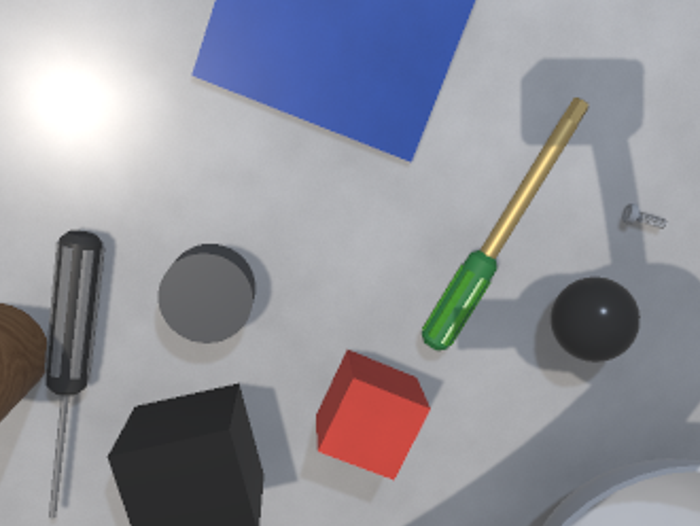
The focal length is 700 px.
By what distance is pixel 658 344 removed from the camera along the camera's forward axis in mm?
352

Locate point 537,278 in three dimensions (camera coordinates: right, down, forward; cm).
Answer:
(9.1, 0.8, 34.0)

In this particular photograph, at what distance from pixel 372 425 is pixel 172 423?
0.09m

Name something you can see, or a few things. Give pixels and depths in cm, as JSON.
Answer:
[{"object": "cube", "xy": [189, 471], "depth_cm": 29.3}, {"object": "block", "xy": [370, 414], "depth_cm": 30.7}, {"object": "ball", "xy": [595, 319], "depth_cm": 30.6}, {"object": "cylinder", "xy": [206, 293], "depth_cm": 30.6}, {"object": "tile", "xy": [346, 9], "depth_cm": 30.4}, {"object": "screwdriver", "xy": [486, 255], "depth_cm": 32.2}]

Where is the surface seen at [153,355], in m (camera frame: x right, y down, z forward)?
(-0.093, 0.044, 0.334)

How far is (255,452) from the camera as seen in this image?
0.34 meters

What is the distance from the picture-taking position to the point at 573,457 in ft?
1.19

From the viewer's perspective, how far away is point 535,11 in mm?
313

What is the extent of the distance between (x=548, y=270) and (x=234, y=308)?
0.495ft

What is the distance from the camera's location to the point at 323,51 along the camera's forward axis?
30.7 centimetres

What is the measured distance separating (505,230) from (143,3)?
0.18 meters

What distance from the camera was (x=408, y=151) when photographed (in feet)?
1.04

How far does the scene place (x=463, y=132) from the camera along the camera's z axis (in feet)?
1.06

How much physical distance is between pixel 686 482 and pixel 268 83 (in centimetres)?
28.7

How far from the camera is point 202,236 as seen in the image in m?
0.32
